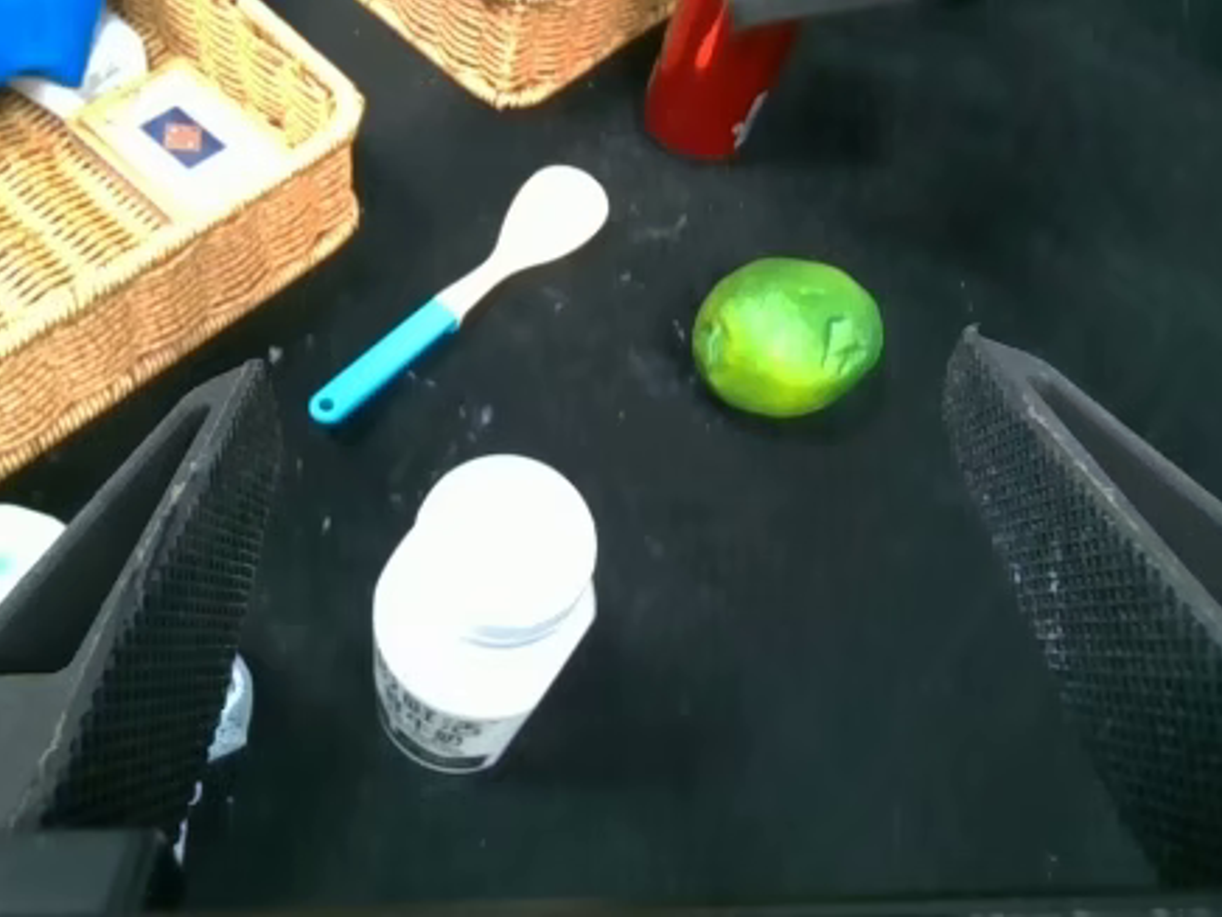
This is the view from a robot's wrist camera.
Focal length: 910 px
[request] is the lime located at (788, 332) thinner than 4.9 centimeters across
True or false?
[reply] False
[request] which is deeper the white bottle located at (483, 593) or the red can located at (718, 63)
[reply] The red can
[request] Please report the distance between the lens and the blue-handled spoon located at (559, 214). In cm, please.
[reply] 42.8 centimeters
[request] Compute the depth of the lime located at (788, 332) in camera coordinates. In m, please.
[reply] 0.356 meters
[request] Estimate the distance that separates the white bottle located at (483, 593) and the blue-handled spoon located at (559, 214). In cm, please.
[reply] 27.1 centimeters
